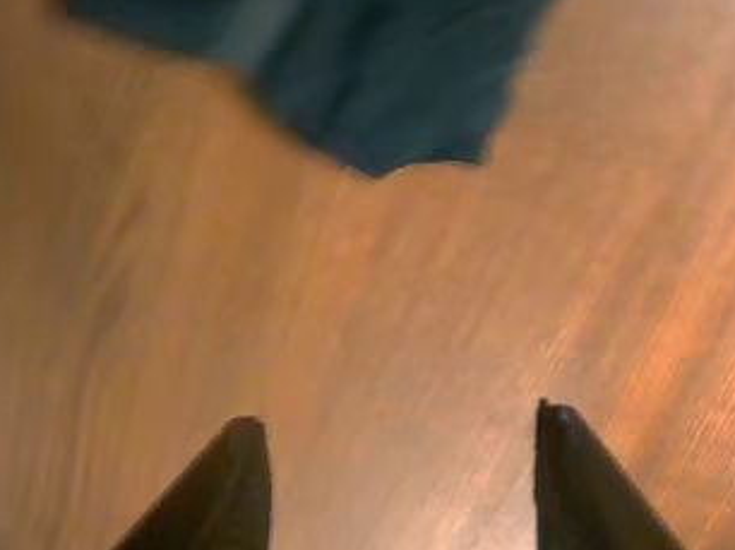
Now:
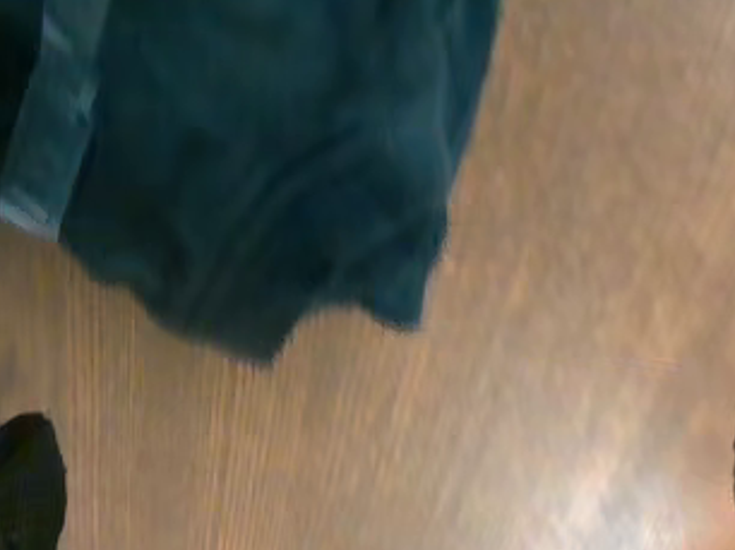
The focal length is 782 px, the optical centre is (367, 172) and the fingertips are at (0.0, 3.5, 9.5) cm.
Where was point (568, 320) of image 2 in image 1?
[576, 184]
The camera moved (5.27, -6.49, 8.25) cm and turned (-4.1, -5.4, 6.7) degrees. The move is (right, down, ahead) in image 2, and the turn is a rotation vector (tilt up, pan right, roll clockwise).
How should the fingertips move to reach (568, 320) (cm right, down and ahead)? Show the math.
Match in image 1: (576, 184)
Lens distortion: small
Corrected for the turn = (576, 184) rotated by (4.1, 5.4, -6.7) degrees = (654, 98)
Parallax in y = 98 - 320 = -222 px
Pixels from centre = 98 - 172 = -74 px
Depth = (focal length × move down - pixels from centre × move ahead) / parallax = (782 × (-6.49) - (-74) × 8.25) / (-222) = (-5075.18 - (-610.5)) / (-222) = -4464.68 / (-222) = 20.1 cm
Right of the camera = (x - centre x) × depth / focal length = (568 - 367) × 20.1 / 782 = 5.2 cm
Down from the camera = (y - centre y) × depth / focal length = (320 - 172) × 20.1 / 782 = 3.8 cm
From the fingertips = (right, down, depth) - fingertips = (5.2, 3.8, 20.1) - (0.0, 3.5, 9.5) = (5.2, 0.3, 10.6) cm
Would the fingertips close on that exact spot? no
